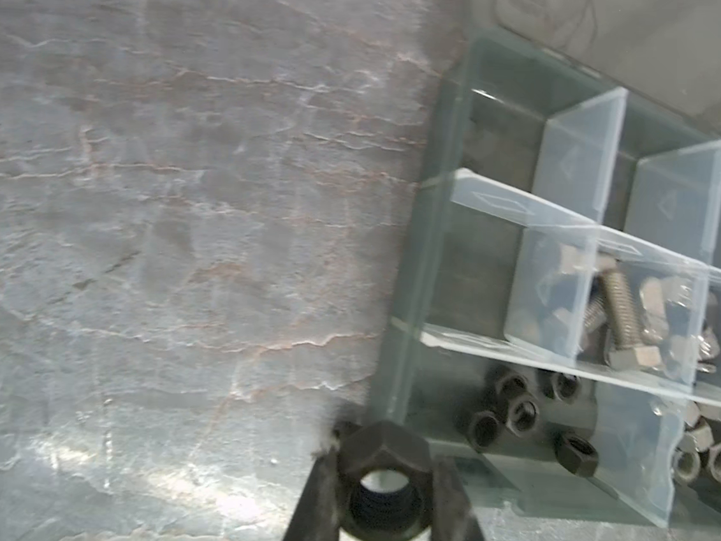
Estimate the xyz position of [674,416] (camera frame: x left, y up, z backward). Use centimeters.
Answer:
(-16.0, -6.9, -21.4)

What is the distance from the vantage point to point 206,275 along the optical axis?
8.02 inches

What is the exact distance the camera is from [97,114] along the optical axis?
0.19 m

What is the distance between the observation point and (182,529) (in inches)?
8.23

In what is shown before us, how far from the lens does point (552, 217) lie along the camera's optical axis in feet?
0.66

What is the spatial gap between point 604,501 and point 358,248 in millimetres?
180

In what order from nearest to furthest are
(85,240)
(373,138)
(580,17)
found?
(85,240) → (373,138) → (580,17)

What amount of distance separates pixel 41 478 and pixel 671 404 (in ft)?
0.96

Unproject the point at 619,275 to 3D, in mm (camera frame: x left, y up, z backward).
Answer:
(-146, -2, -232)

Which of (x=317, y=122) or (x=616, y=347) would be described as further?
(x=616, y=347)

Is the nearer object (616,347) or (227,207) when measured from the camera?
(227,207)

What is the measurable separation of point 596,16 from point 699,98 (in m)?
0.10

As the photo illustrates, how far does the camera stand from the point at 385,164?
0.22 meters

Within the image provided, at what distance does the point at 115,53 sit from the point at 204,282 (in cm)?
10.2

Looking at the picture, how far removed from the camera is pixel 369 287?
22.4 cm

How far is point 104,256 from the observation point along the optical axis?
193mm

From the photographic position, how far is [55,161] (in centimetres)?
18.6

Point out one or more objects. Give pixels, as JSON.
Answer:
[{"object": "black nut", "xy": [381, 488]}, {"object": "dark grey organizer box", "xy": [414, 279]}]
